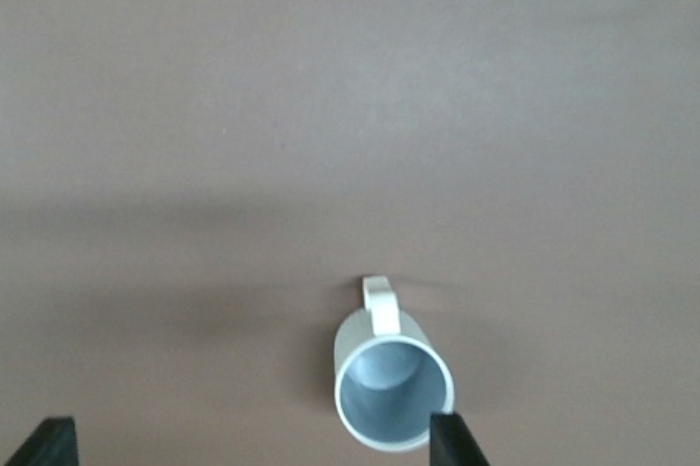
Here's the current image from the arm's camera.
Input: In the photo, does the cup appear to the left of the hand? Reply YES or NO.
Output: NO
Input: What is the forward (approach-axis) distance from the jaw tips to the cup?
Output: 12.6 inches
